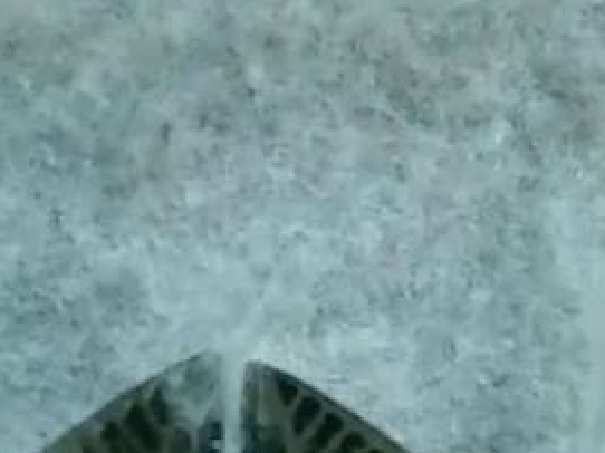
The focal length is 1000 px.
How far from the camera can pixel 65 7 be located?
0.15 meters

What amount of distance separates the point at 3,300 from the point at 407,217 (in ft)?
0.20

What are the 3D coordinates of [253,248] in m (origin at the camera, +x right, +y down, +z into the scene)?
(-0.007, 0.003, 0.152)

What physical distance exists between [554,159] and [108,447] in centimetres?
9.4

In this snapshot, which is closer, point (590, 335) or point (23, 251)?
point (23, 251)

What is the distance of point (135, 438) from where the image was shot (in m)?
0.11

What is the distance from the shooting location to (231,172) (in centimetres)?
15.3

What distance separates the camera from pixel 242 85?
15.6 centimetres

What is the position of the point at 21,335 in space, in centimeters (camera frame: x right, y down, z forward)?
(-3.9, 1.5, 14.0)

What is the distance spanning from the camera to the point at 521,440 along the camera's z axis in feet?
0.52

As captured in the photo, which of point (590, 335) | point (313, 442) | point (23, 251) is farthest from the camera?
point (590, 335)

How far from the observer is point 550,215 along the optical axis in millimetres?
166

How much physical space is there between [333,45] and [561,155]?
0.140ft

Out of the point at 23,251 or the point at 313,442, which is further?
the point at 23,251

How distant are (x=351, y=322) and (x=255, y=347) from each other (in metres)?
0.01

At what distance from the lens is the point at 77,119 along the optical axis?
0.15 m

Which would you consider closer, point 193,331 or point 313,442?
point 313,442

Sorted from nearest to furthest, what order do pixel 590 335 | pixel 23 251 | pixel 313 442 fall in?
pixel 313 442, pixel 23 251, pixel 590 335

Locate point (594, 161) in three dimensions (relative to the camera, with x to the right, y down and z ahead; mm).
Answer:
(50, -11, 170)

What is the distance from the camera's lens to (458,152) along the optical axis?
16.4 cm

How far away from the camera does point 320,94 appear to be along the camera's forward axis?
0.16 meters

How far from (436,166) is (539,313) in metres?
0.03

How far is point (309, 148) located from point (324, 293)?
23 mm
